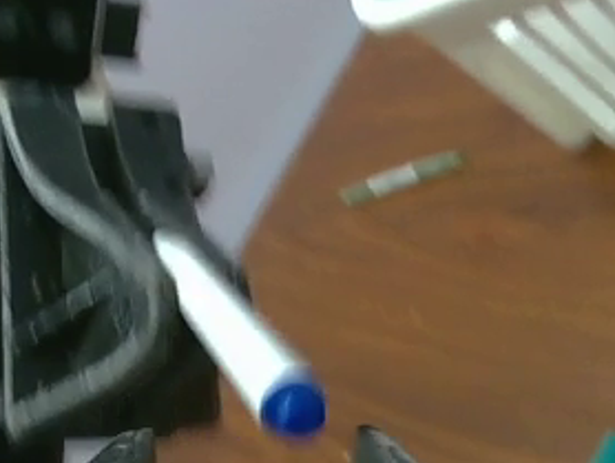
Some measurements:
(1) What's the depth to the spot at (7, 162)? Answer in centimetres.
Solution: around 24.7 cm
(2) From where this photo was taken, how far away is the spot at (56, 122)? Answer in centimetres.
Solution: around 24.9 cm
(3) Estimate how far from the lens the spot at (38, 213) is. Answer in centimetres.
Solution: around 24.1 cm
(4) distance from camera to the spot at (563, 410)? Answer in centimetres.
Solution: around 43.3 cm
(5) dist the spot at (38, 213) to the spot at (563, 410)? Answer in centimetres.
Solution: around 29.4 cm
